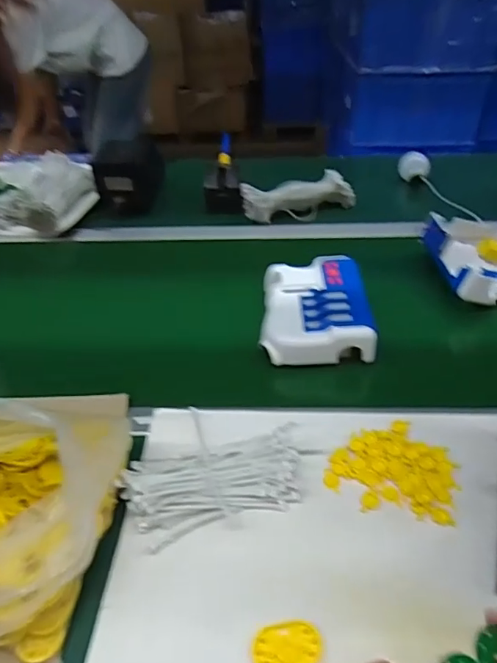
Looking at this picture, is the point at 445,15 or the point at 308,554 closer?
the point at 308,554

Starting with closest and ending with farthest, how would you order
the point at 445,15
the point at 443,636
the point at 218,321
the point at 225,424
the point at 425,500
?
the point at 443,636
the point at 425,500
the point at 225,424
the point at 218,321
the point at 445,15

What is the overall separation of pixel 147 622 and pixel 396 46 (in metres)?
1.91

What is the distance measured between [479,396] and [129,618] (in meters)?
0.60

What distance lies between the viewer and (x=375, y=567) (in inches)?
18.25

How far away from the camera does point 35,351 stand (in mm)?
1123

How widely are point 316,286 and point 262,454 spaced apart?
266 millimetres

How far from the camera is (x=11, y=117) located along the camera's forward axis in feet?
5.80

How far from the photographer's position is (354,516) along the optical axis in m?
0.49

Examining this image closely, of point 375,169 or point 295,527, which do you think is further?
point 375,169

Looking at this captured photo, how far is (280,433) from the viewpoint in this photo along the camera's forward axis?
1.774ft

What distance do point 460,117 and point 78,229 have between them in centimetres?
153.1

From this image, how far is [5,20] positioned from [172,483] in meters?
1.72

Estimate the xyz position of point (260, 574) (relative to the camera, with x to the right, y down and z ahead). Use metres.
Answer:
(0.012, 0.235, 0.479)

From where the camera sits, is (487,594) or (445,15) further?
(445,15)

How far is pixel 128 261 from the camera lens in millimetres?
963

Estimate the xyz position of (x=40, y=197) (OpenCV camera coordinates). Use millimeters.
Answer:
(-400, -259, 948)

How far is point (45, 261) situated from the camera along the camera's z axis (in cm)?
101.0

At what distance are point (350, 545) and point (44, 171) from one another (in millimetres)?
977

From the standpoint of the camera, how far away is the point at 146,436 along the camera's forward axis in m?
0.56

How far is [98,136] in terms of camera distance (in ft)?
6.48

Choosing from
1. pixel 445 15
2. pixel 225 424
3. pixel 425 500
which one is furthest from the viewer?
pixel 445 15

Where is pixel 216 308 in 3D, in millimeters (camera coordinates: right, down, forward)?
(-62, -45, 972)
